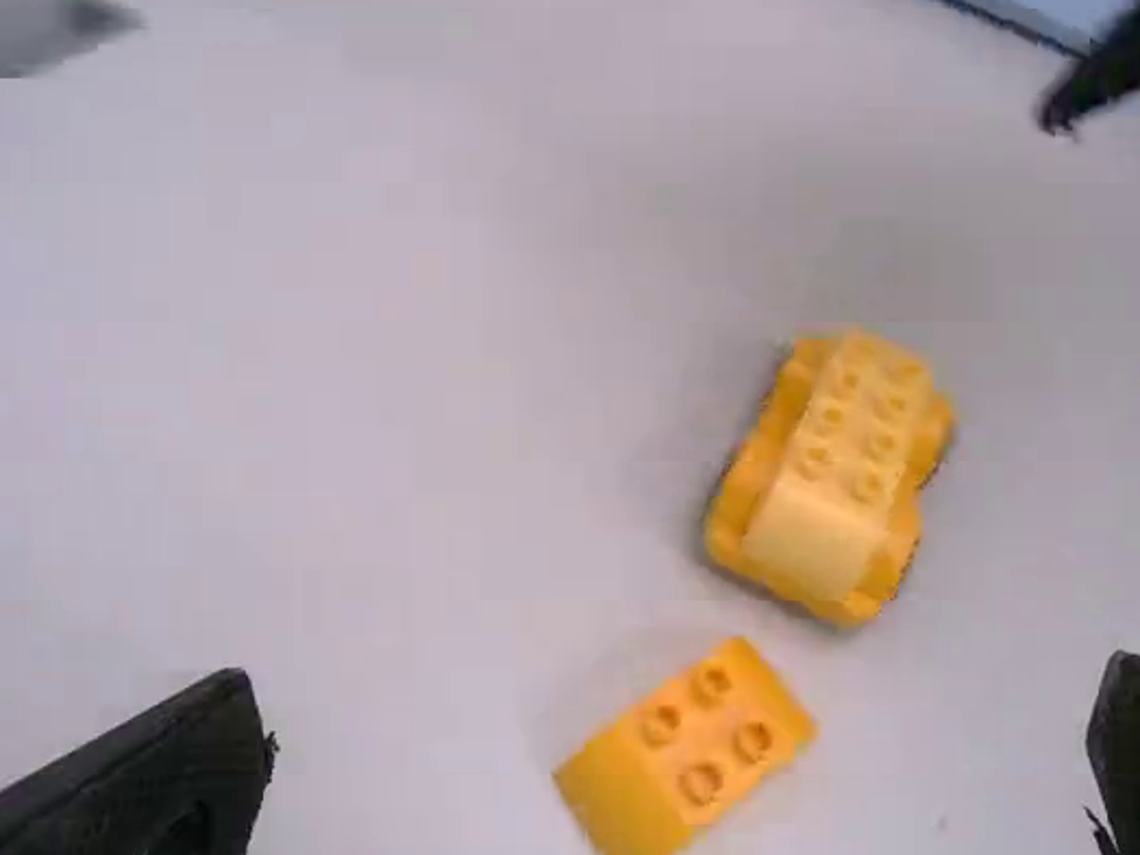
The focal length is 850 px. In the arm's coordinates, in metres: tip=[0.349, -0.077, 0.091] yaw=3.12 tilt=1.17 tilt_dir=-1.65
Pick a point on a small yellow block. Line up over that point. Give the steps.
Small yellow block: pixel (686, 758)
Spot straight below the gripper: below the image
Gap right in the image ≈ 0.017 m
Gap up in the image ≈ 0.029 m
Image right, in the arm's axes = (cos(yaw), sin(yaw)) = (cos(3.12), sin(3.12)) = (-1.000, 0.022)
Image up, in the arm's axes = (-sin(yaw), cos(yaw)) = (-0.022, -1.000)
Move = gap right × image right + gap up × image up = 0.017 × (-1.000, 0.022) + 0.029 × (-0.022, -1.000) = (-0.018, -0.029) m
New position = tip + move = (0.349, -0.077) + (-0.018, -0.029) = (0.331, -0.106) m
Distance to move = √((-0.018)² + (-0.029)²) = 0.034 m
Lined up before the move (within 0.02 m)? 0.034 ≥ 0.02, so no
